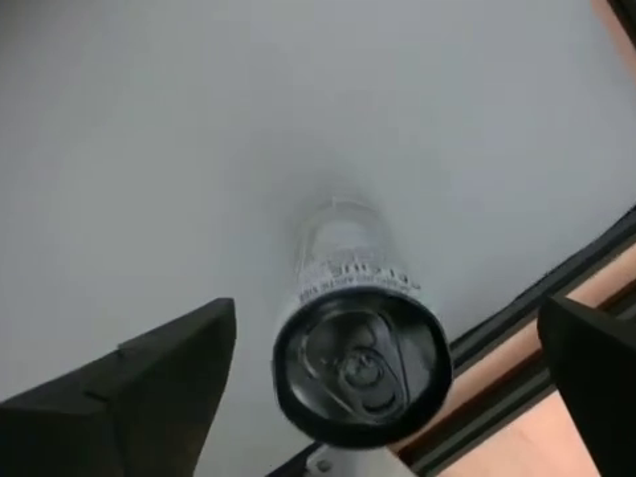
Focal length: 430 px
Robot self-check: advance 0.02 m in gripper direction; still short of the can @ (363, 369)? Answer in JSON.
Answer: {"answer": false}
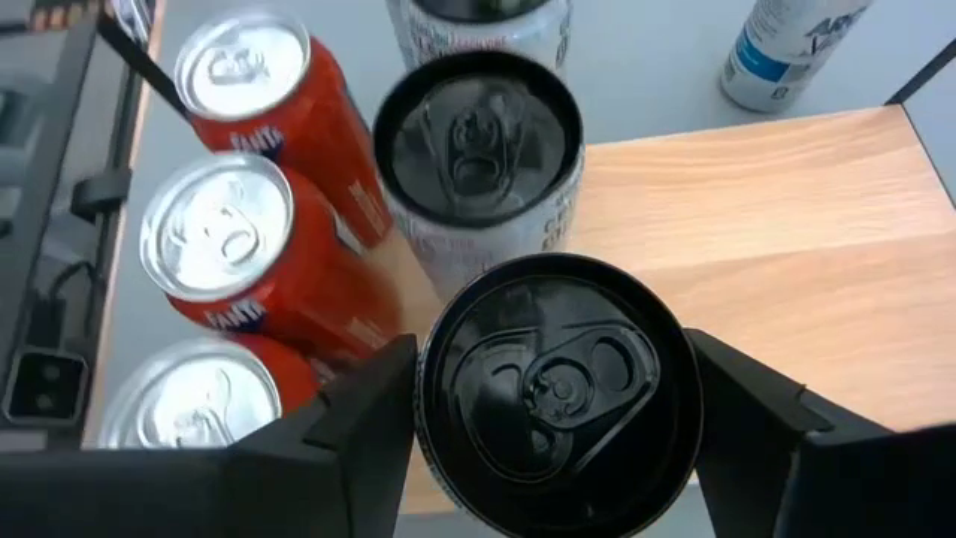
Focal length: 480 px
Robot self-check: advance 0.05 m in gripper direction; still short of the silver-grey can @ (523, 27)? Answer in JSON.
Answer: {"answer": true}
